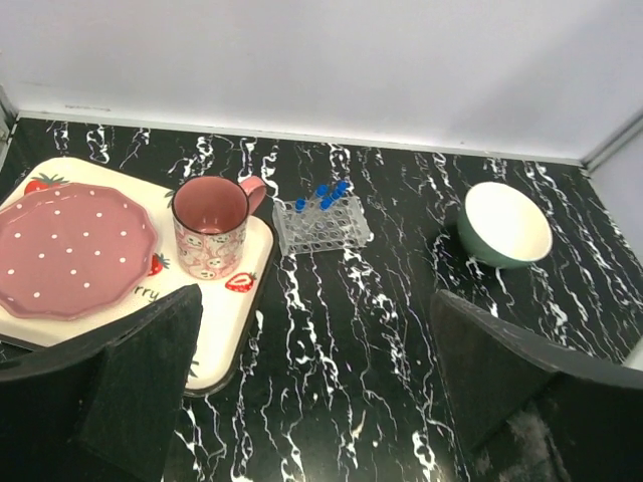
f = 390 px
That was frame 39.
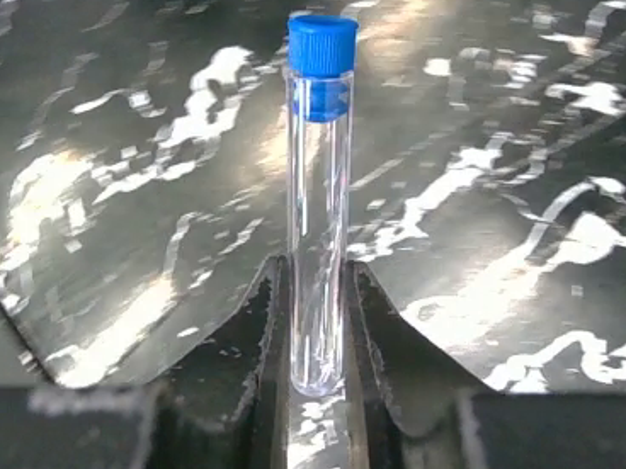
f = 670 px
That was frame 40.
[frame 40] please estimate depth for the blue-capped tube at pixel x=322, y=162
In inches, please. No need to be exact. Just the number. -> 5
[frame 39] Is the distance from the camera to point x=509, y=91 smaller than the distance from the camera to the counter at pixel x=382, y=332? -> No.
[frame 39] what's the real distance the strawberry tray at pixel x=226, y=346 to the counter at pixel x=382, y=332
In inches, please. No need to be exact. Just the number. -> 8
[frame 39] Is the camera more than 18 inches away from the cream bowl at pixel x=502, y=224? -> Yes.
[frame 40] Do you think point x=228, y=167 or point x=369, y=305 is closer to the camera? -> point x=369, y=305
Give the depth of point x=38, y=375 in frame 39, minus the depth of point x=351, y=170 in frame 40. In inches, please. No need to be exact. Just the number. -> -8
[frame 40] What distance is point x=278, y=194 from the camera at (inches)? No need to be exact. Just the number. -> 11
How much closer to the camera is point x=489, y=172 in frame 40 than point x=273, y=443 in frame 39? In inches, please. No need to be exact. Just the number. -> 8
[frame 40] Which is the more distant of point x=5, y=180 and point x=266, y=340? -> point x=5, y=180
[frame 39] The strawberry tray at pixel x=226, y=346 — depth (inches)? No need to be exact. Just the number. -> 19
